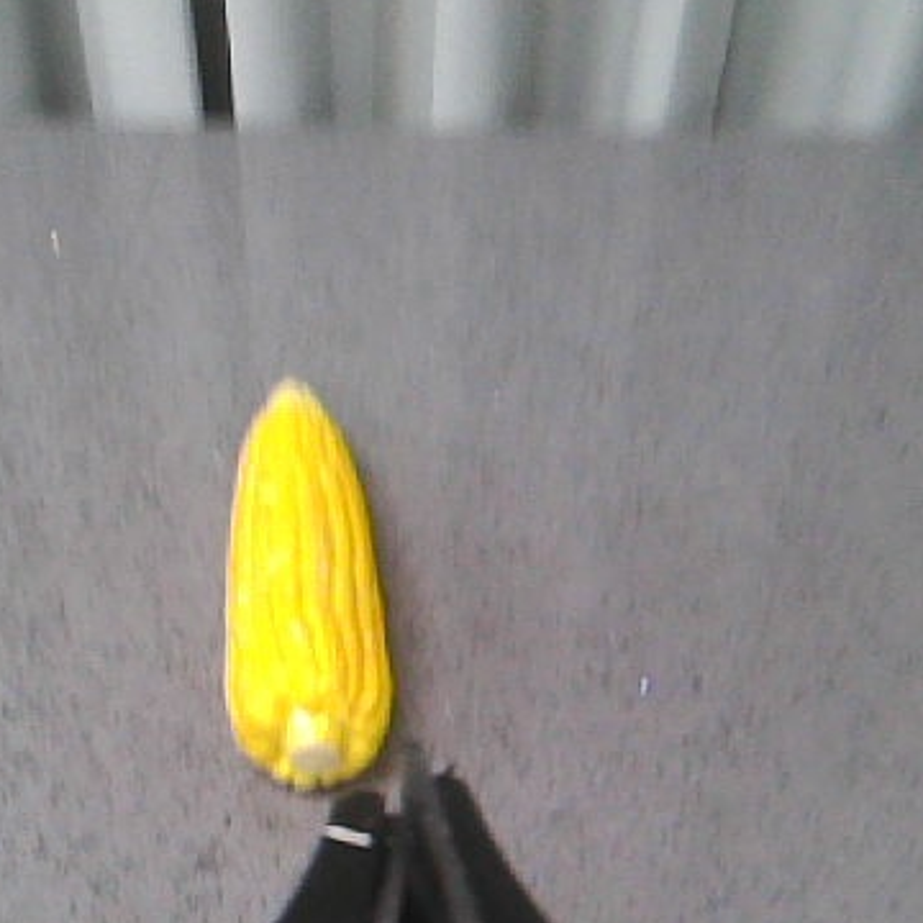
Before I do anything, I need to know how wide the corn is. It's about 48 millimetres across.
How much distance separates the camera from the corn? It's roughly 362 millimetres from the lens.
